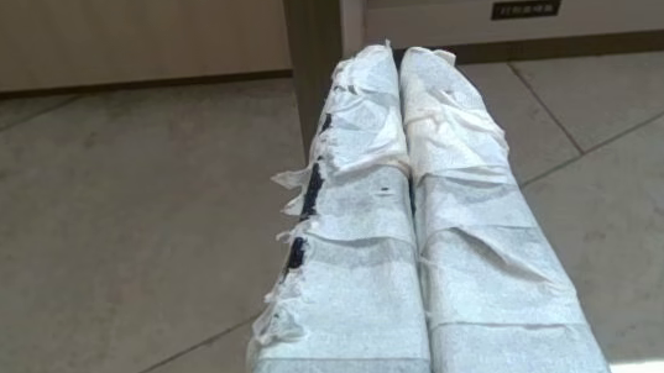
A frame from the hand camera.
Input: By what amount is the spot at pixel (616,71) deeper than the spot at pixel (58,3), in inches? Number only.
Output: 6.1
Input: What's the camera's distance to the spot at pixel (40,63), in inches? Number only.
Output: 32.7
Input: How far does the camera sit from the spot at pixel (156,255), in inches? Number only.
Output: 31.9
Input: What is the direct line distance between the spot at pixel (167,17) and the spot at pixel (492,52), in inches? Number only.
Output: 14.5
